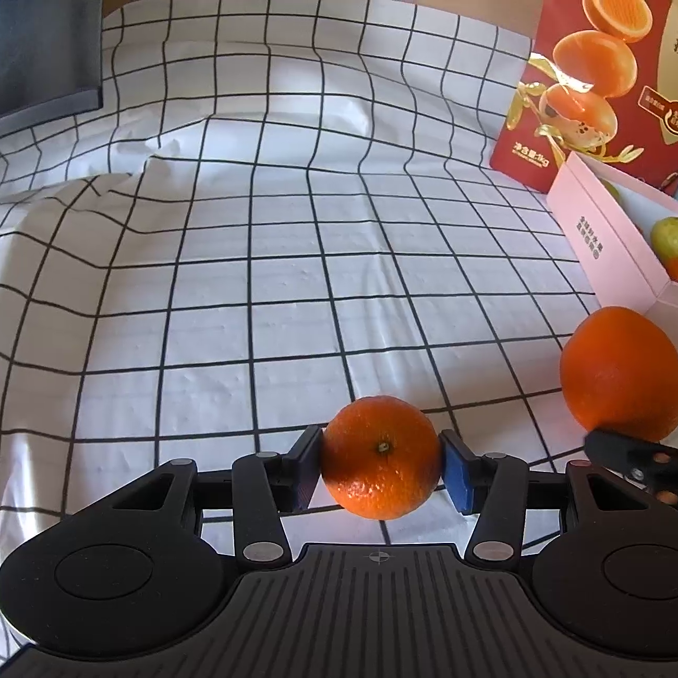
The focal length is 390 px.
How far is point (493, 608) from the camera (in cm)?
4.6
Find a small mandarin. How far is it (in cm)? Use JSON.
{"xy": [380, 458], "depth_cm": 12.4}
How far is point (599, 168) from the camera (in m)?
0.324
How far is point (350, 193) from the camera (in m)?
0.297
